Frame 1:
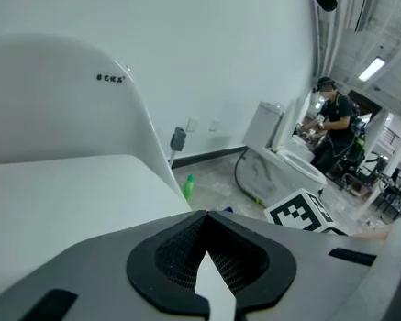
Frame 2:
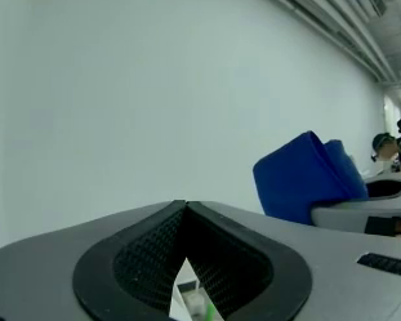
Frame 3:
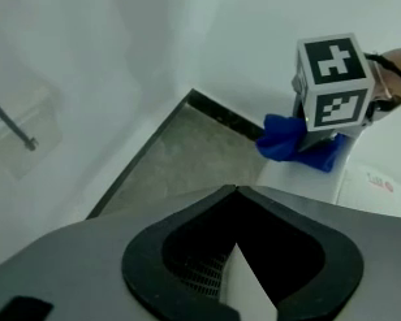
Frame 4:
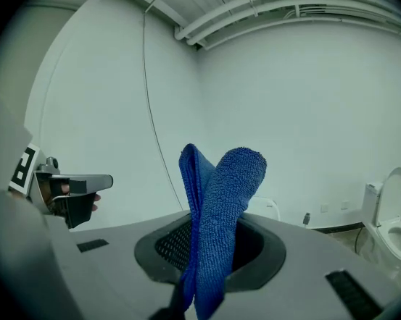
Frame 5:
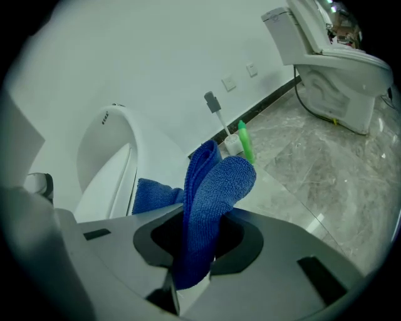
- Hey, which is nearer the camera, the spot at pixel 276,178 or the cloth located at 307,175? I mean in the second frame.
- The cloth located at 307,175
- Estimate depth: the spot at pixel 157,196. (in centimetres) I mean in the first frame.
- Approximately 21 cm
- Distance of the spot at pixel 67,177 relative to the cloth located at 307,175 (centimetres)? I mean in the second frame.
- Approximately 102 cm
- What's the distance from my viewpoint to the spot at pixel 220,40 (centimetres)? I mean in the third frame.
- Approximately 56 cm
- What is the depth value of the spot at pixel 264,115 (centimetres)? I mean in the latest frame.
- Approximately 64 cm
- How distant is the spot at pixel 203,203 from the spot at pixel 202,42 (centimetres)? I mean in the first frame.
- Approximately 89 cm
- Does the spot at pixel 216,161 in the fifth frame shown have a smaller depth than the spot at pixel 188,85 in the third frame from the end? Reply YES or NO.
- YES
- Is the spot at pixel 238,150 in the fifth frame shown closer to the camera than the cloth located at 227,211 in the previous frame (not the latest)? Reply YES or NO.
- NO
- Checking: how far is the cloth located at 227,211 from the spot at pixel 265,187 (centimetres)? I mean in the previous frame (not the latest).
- Approximately 117 cm
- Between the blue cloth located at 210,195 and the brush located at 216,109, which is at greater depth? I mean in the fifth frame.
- The brush
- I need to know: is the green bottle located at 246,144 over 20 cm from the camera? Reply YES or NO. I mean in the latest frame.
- YES
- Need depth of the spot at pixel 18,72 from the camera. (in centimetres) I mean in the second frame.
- Approximately 64 cm
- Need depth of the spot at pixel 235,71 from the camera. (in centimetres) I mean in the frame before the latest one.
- Approximately 103 cm
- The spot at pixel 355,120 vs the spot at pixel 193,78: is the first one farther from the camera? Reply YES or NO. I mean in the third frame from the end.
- NO
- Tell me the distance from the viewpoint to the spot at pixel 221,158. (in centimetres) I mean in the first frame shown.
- Approximately 143 cm
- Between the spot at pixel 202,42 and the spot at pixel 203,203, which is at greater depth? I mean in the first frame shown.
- The spot at pixel 203,203
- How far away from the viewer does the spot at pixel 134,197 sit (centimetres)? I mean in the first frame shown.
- Approximately 18 cm
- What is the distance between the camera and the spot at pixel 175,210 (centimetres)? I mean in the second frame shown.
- Approximately 11 cm
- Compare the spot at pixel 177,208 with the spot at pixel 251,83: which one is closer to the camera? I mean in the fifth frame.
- The spot at pixel 177,208
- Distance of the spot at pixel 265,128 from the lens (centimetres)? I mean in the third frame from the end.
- Approximately 32 cm
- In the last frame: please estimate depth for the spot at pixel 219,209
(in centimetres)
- Approximately 8 cm
